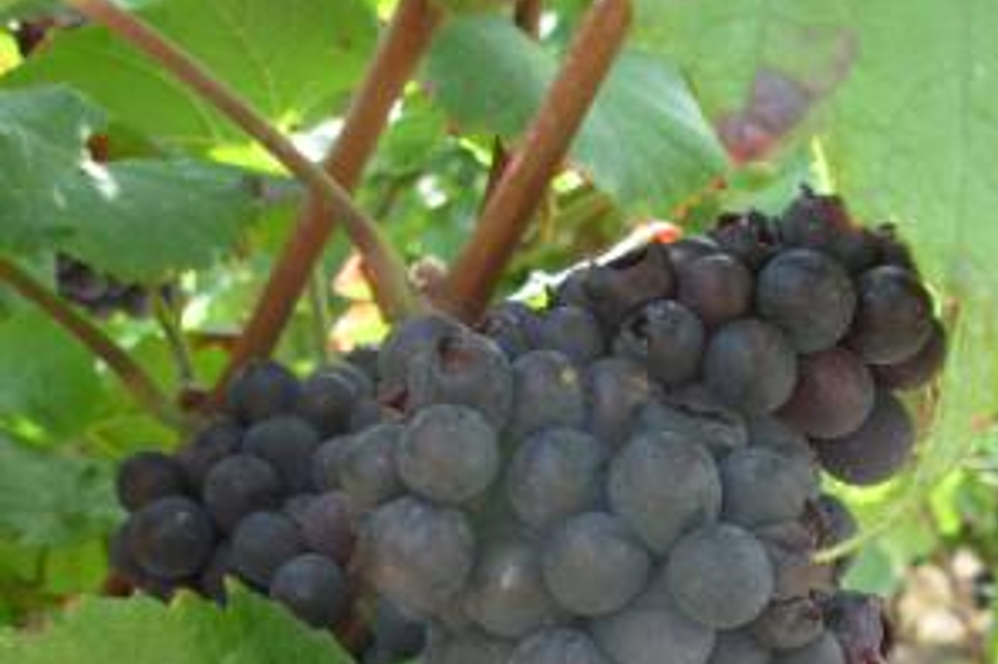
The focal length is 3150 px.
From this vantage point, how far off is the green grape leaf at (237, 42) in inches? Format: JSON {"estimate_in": 24.0}
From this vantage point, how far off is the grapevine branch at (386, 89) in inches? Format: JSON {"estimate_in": 20.9}
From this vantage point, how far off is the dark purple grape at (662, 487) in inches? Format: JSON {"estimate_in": 16.3}
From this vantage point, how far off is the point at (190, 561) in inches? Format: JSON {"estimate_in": 20.8}
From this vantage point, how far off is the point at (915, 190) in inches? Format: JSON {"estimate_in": 14.8}
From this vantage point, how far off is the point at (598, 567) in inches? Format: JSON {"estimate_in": 16.3}
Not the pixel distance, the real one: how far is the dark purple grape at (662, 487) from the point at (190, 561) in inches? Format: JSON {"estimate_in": 5.4}
